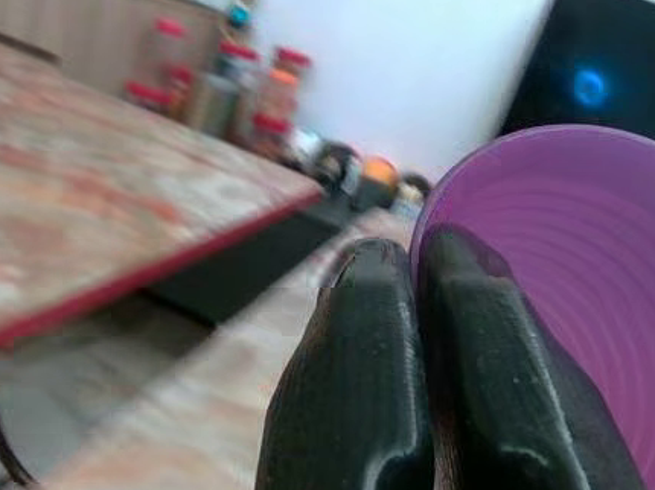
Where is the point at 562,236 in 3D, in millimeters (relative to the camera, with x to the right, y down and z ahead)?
(50, -2, 128)

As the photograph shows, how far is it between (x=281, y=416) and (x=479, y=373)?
0.021 metres

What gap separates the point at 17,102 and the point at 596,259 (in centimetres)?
83.9

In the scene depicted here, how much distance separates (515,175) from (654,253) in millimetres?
33

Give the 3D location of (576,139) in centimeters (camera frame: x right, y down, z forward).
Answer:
(4.8, -2.0, 11.4)

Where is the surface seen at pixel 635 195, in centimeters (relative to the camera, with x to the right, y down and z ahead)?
(6.1, -1.0, 11.9)

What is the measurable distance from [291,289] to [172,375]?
0.613 feet

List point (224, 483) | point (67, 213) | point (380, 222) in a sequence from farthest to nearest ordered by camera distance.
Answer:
1. point (380, 222)
2. point (67, 213)
3. point (224, 483)

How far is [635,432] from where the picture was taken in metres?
0.118

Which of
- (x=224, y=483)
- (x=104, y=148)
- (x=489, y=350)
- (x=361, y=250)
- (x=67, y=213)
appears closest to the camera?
(x=489, y=350)

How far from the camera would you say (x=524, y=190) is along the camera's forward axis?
0.123 meters

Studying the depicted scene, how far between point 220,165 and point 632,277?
2.518 ft

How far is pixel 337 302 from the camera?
0.236 ft

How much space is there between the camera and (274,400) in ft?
0.227

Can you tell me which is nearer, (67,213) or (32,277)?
(32,277)

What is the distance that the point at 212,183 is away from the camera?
30.26 inches

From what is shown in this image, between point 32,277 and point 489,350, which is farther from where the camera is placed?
point 32,277

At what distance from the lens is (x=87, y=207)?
0.565 meters

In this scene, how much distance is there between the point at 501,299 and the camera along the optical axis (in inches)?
2.73

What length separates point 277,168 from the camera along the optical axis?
949mm

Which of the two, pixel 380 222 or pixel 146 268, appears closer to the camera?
pixel 146 268

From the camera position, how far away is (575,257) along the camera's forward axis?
5.07 inches

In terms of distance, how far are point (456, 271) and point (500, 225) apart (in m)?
0.051
